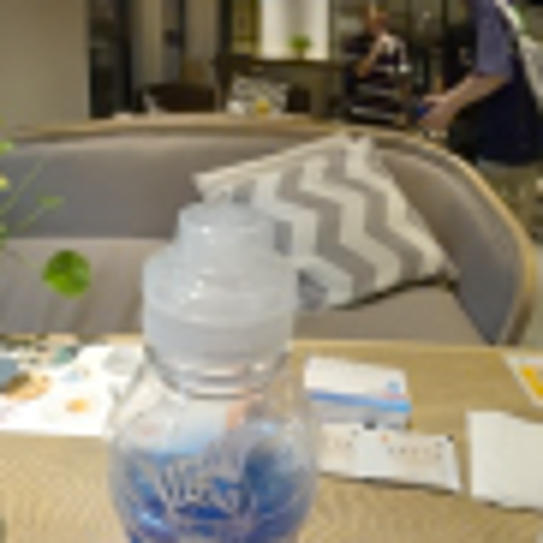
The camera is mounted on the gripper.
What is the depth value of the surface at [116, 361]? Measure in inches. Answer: 20.0
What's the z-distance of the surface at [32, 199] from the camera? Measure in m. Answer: 1.429
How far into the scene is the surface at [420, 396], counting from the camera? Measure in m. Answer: 0.482
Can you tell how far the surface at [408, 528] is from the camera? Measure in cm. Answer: 32.9
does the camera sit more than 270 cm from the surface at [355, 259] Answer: no
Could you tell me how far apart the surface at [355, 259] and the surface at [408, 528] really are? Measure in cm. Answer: 87.4
